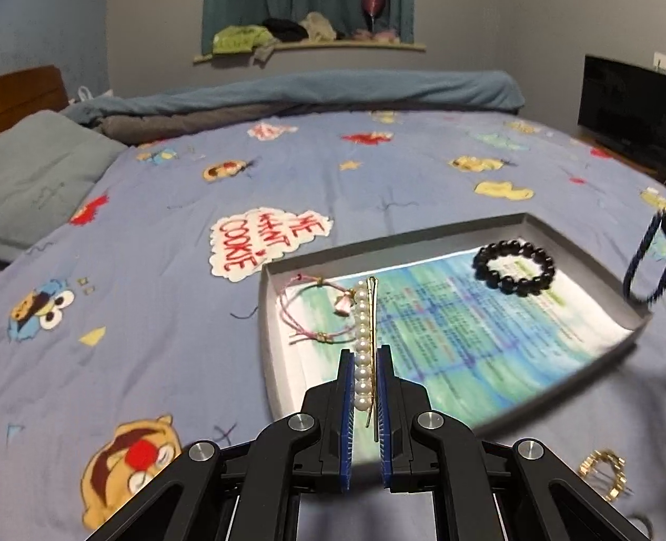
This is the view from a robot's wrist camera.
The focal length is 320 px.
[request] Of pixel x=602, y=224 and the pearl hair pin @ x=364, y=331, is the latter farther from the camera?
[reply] no
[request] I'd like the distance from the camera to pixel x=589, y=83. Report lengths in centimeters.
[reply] around 109 centimeters
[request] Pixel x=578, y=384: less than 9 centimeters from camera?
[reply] no
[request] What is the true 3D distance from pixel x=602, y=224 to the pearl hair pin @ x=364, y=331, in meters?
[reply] around 0.45 meters
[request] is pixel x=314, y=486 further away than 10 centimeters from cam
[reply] no
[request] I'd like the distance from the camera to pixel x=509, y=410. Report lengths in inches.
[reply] around 6 inches
